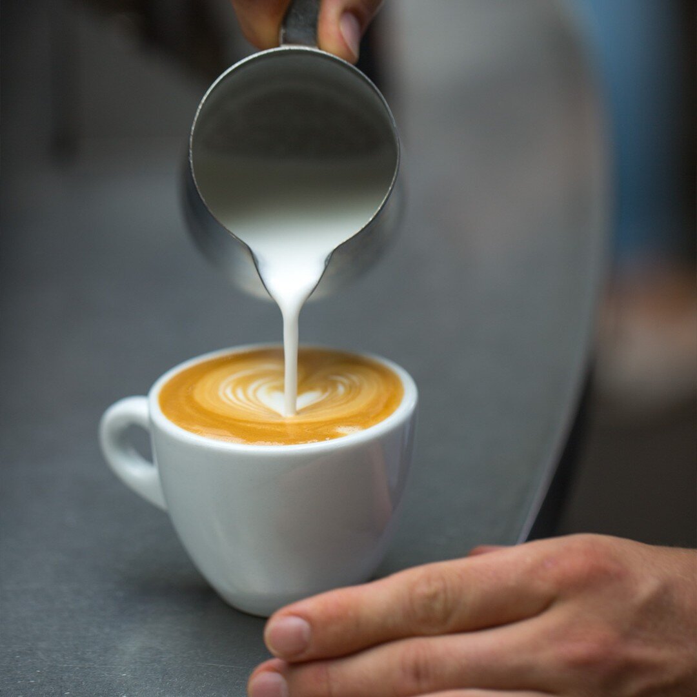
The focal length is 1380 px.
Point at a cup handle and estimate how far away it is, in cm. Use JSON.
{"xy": [125, 450], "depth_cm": 51.6}
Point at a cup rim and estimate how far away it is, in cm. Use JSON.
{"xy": [291, 446], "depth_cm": 44.9}
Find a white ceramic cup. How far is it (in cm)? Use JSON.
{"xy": [270, 498], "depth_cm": 45.3}
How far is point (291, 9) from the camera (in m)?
0.53
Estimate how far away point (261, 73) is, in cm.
49.2
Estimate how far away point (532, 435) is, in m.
0.61
